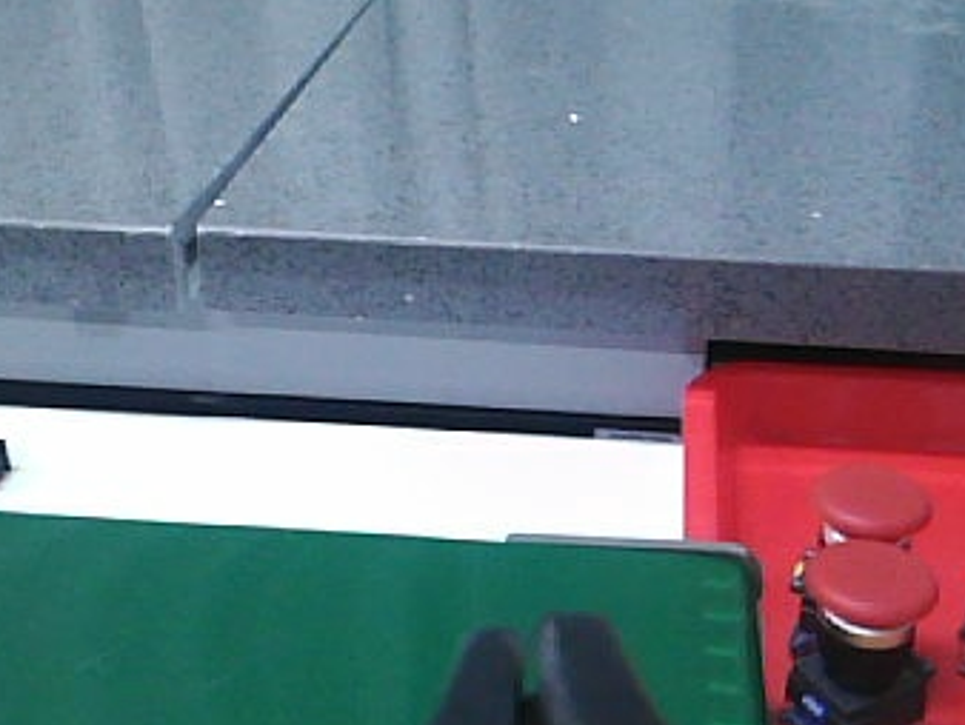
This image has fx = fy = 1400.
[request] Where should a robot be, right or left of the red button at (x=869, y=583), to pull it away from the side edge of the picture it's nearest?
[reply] Left
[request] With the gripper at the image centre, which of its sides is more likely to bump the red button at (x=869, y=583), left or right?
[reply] Right
